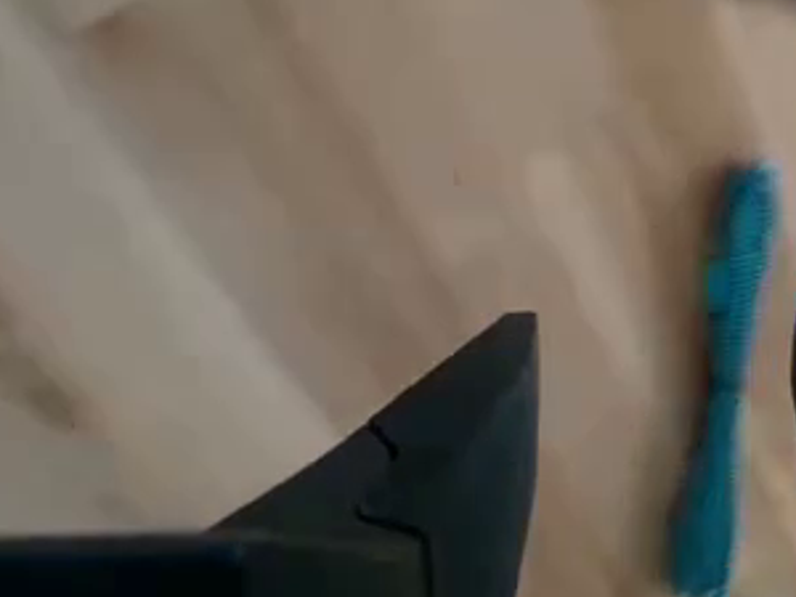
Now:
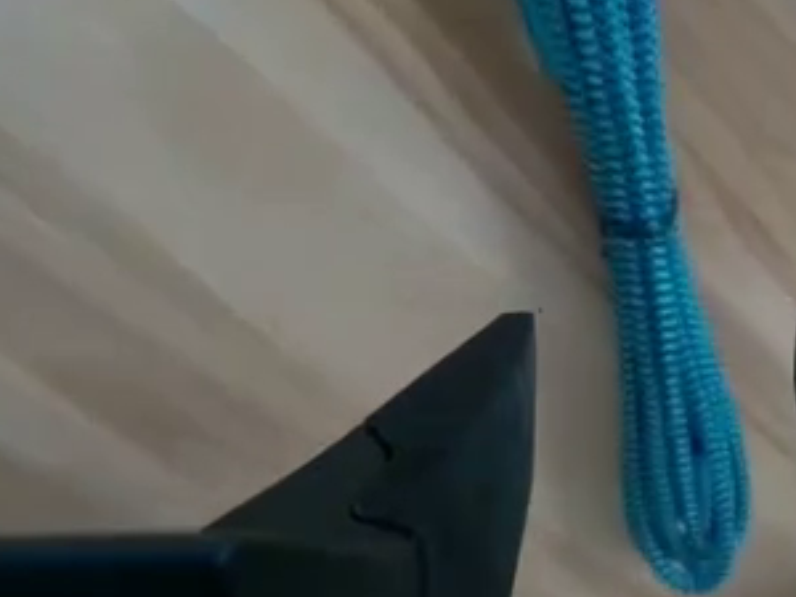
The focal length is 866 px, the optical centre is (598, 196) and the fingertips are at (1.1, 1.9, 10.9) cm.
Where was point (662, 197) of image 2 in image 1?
[746, 365]
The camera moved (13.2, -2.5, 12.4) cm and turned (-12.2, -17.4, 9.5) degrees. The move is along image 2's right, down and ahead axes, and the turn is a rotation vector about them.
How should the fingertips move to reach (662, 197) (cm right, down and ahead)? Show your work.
Same point in image 1: (746, 365)
Lens distortion: small
With the camera's turn undone = (746, 365) rotated by (12.2, 17.4, -9.5) degrees = (1049, 134)
Shift in x = 1049 − 662 = 387 px
Pixels from centre = 1049 − 598 = 451 px
Depth = (focal length × move right − pixels from centre × move ahead) ÷ shift = (866 × 13.2 − 451 × 12.4) ÷ 387 = (11431.2 − 5592.4) ÷ 387 = 5838.8 ÷ 387 = 15.1 cm
Right of the camera = (x − centre x) × depth ÷ focal length = (662 − 598) × 15.1 ÷ 866 = 1.1 cm
Down from the camera = (y − centre y) × depth ÷ focal length = (197 − 196) × 15.1 ÷ 866 = 0.0 cm
From the fingertips = (right, down, depth) − fingertips = (1.1, 0.0, 15.1) − (1.1, 1.9, 10.9) = (0.0, -1.9, 4.2) cm
Between the fingers? no
